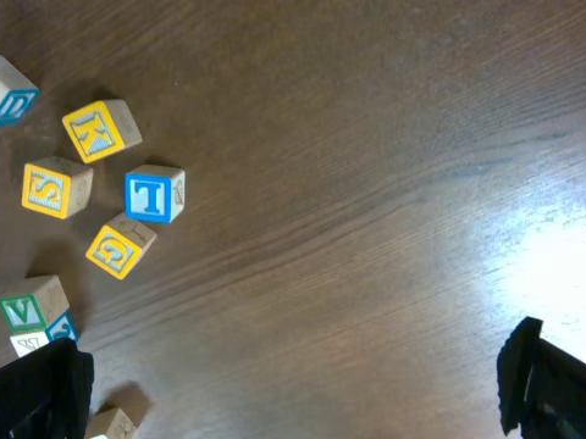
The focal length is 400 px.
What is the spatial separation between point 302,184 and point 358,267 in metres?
0.076

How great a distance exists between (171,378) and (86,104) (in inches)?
9.05

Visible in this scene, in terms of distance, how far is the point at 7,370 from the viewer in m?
0.069

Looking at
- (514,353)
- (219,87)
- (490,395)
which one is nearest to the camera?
(514,353)

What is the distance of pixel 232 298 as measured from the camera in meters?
0.307

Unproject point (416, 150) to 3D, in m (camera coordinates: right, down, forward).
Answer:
(0.082, -0.046, 0.268)

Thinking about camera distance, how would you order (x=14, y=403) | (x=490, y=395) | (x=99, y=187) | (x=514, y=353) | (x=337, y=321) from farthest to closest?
1. (x=490, y=395)
2. (x=337, y=321)
3. (x=99, y=187)
4. (x=514, y=353)
5. (x=14, y=403)

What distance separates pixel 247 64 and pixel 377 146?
0.101m

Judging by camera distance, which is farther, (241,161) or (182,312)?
(182,312)

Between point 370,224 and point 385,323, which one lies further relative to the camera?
point 385,323

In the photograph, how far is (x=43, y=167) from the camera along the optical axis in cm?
24.7

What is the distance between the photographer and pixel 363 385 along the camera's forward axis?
33.2 cm

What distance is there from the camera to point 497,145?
26.6cm

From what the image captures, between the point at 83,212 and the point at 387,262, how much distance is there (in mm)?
228

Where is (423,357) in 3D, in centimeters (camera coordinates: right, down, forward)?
(10.4, 11.1, 32.2)

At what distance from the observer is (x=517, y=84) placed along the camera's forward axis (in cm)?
25.4

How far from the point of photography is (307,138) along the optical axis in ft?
0.875

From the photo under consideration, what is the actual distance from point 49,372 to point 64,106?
24.1 centimetres

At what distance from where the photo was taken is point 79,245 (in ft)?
0.969

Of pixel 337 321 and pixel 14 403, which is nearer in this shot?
pixel 14 403

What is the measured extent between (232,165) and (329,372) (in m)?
0.187

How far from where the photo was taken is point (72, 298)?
1.018 ft

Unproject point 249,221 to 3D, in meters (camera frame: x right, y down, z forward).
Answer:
(-0.032, 0.001, 0.286)
